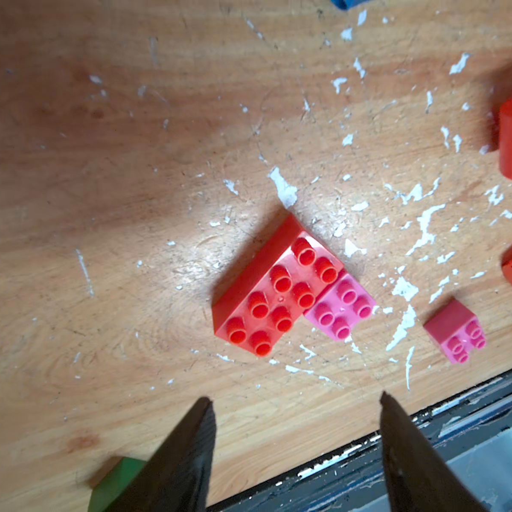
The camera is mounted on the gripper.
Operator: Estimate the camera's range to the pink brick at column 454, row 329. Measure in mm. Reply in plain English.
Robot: Roughly 200mm from the viewpoint.
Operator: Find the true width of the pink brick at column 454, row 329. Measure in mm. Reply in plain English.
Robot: Best guess: 31mm.
